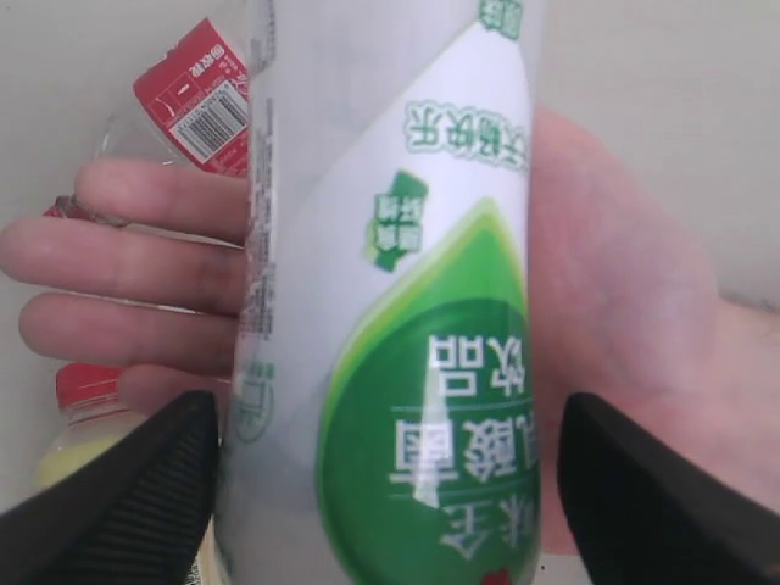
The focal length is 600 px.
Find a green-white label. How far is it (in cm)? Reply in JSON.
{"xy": [402, 306], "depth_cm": 9.2}
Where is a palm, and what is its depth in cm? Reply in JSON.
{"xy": [622, 280], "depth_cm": 13.6}
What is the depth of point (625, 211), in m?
0.138
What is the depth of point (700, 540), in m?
0.072
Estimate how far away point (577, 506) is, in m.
0.111
